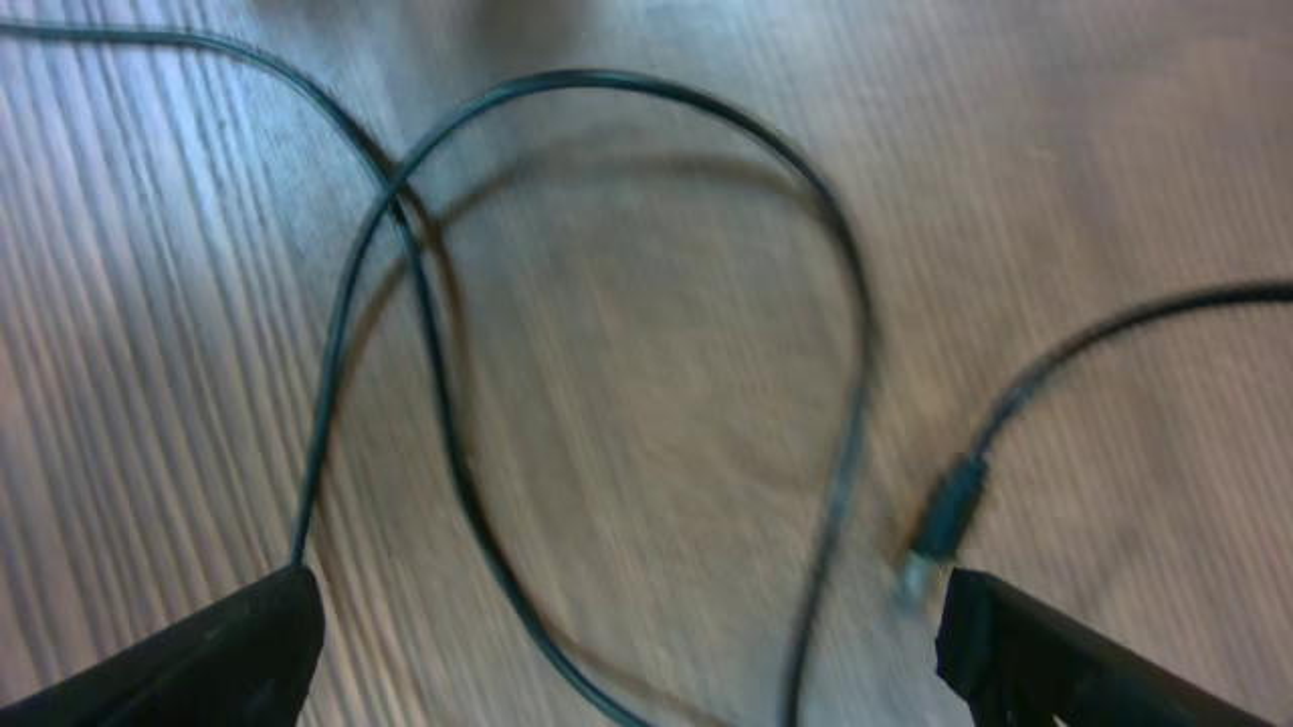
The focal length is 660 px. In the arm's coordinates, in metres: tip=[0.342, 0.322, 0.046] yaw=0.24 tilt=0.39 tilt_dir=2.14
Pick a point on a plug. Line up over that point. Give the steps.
Plug: pixel (958, 491)
Going straight down, the gripper lands at: (674, 499)
Error right in the image ≈ 0.062 m
Error up in the image ≈ 0.004 m
Image right, in the arm's axes = (cos(yaw), sin(yaw)) = (cos(0.24), sin(0.24)) = (0.971, 0.238)
Image up, in the arm's axes = (-sin(yaw), cos(yaw)) = (-0.238, 0.971)
Move = error right × image right + error up × image up = 0.062 × (0.971, 0.238) + 0.004 × (-0.238, 0.971) = (0.059, 0.019) m
Target = tip + move = (0.342, 0.322) + (0.059, 0.019) = (0.401, 0.341) m
Distance to move = √(0.059² + 0.019²) = 0.062 m
Lined up before moving (within 0.02 m)? 0.062 ≥ 0.02, so no
